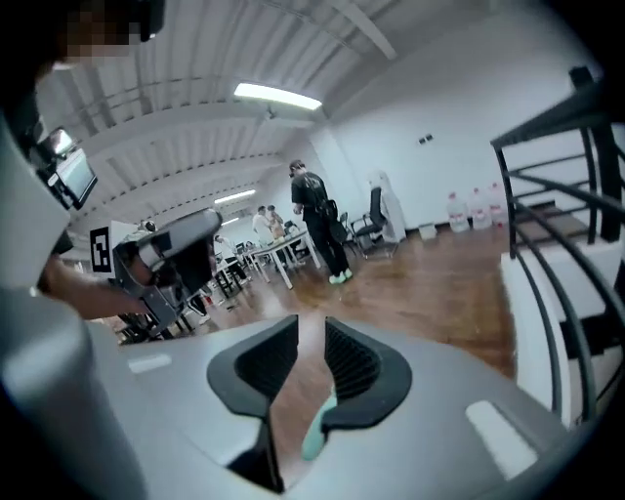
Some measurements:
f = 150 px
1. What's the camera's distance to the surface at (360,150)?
2.24 meters
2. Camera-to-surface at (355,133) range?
2.14 meters
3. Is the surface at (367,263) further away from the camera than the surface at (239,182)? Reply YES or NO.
NO
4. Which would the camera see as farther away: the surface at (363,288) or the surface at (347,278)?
the surface at (347,278)
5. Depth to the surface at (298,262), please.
3.83 meters
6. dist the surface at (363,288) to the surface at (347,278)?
0.37 meters
